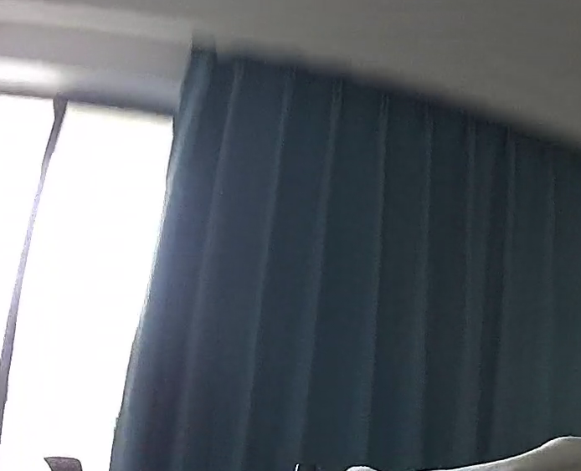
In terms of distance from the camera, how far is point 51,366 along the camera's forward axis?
1702 millimetres

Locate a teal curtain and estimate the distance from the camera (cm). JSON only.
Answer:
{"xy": [381, 291], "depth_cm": 182.6}

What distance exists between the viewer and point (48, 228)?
72.35 inches

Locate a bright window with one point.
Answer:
[29, 308]

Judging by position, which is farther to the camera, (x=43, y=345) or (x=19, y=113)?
(x=19, y=113)

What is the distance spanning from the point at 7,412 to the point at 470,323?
4.639 ft

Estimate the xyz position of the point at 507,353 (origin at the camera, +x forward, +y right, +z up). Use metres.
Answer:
(1.866, 0.682, -0.360)

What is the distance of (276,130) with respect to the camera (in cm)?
190.6

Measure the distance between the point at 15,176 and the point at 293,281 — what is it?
95.1cm

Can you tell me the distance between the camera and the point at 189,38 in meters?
1.930

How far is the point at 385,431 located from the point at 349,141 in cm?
88.9

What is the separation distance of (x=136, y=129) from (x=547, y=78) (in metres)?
1.431

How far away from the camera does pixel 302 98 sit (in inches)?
77.31

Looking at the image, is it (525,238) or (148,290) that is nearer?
(148,290)

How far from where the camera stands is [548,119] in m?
2.065

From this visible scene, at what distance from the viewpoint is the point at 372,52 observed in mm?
1972

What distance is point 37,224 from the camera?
6.005ft

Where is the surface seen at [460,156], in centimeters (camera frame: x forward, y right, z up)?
(204.6, 56.3, 27.3)
